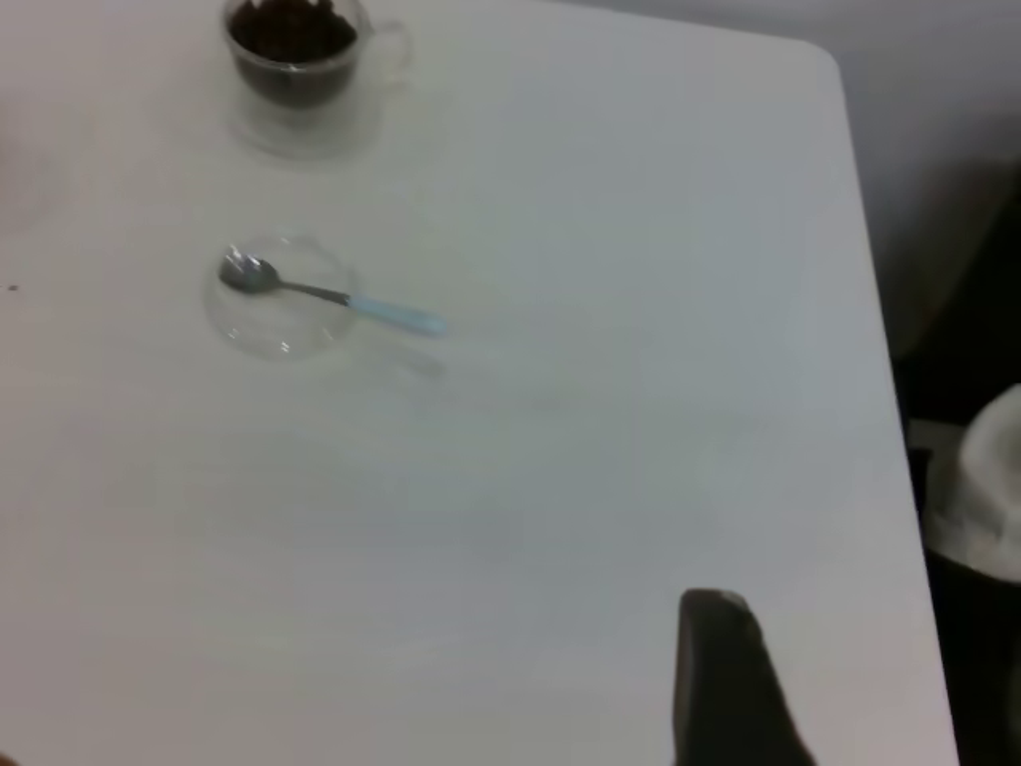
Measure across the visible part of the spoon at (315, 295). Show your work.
Actual size: about 13.0 cm
Endpoints: (222, 264), (435, 336)
Size in the image = sqrt((435 - 222)^2 + (336 - 264)^2) = 225 px
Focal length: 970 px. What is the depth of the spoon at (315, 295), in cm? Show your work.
Distance from the camera = focal length * actual size / size in the image = 970 * 13.0 / 225 = 56.0 cm
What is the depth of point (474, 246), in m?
0.604
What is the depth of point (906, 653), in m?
0.497
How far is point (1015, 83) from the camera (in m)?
0.807
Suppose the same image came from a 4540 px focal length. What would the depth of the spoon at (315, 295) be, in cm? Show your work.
Distance from the camera = focal length * actual size / size in the image = 4540 * 13.0 / 225 = 262.3 cm
